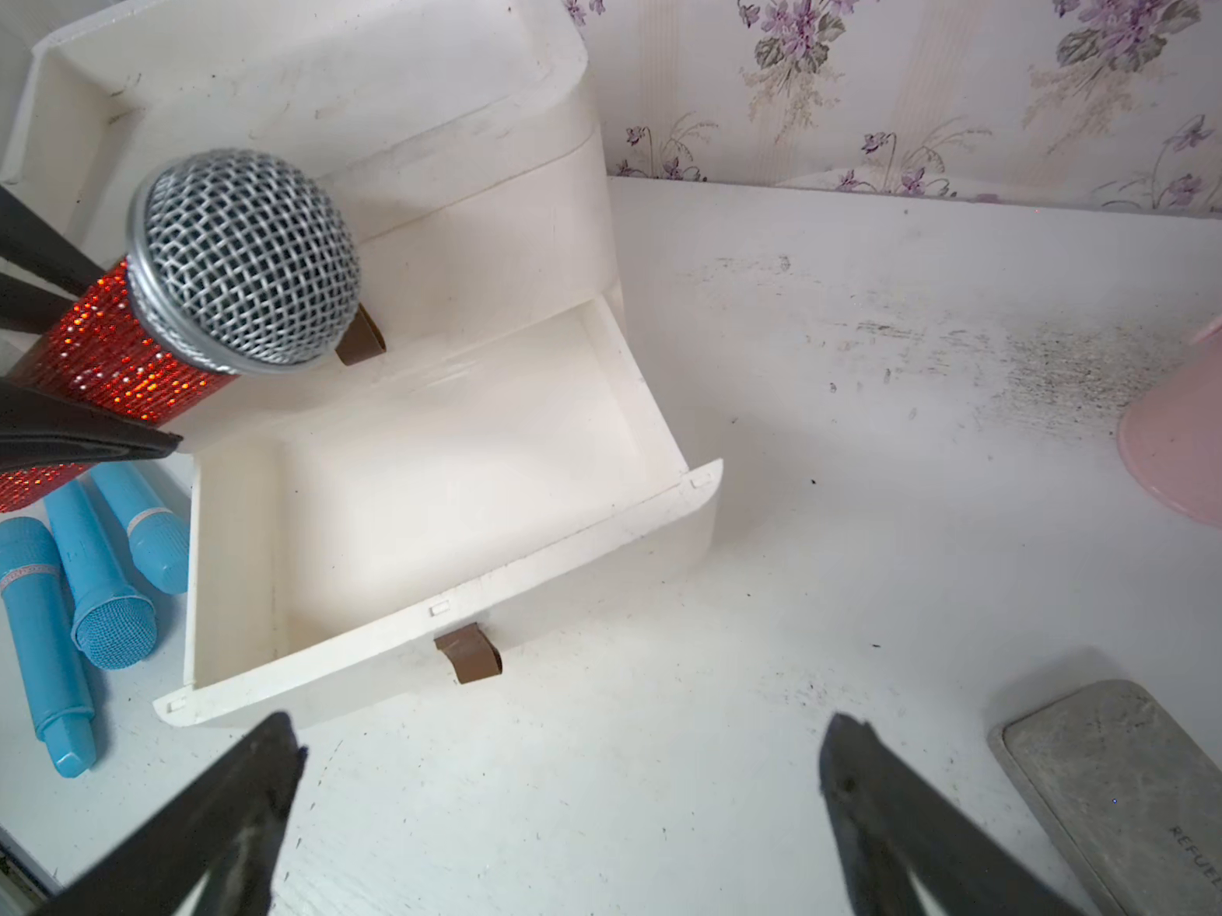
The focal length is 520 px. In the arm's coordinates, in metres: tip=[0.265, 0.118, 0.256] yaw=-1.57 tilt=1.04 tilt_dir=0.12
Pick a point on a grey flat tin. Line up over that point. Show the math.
Grey flat tin: at (1123, 790)
Where the gripper would land: (641, 786)
Offset right in the image ≈ 0.218 m
Offset up in the image ≈ -0.002 m
Image right, in the arm's axes = (cos(yaw), sin(yaw)) = (cos(-1.57), sin(-1.57)) = (0.001, -1.000)
Image up, in the arm's axes = (-sin(yaw), cos(yaw)) = (1.000, 0.001)
Move = offset right × image right + offset up × image up = 0.218 × (0.001, -1.000) + (-0.002) × (1.000, 0.001) = (-0.002, -0.218) m
Goal = tip + move = (0.265, 0.118) + (-0.002, -0.218) = (0.263, -0.100) m
Distance to move = √((-0.002)² + (-0.218)²) = 0.218 m
Lined up already (within 0.02 m)? 0.218 ≥ 0.02, so no
